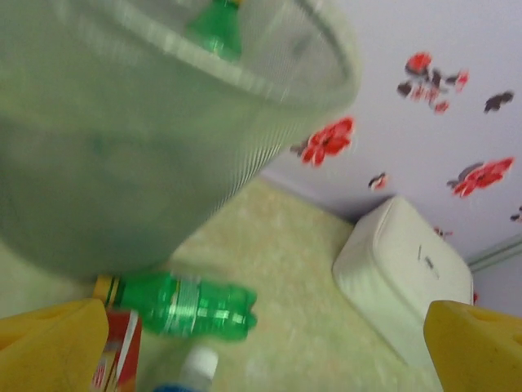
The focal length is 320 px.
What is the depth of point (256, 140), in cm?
18.0
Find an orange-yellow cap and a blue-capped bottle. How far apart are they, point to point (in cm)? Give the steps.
Orange-yellow cap: pixel (106, 287), depth: about 29.4 cm
Blue-capped bottle: pixel (198, 371), depth: about 28.8 cm
Gap across the image: about 11.3 cm
Depth gap = 29.4 - 28.8 = 0.6 cm
Straight-line distance = sqrt(gap across the image^2 + depth gap^2) = sqrt(11.3^2 + 0.6^2) = 11.3 cm
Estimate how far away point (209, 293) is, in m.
0.322
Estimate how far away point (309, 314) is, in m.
0.465
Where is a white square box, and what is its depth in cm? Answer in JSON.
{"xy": [395, 265], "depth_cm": 49.8}
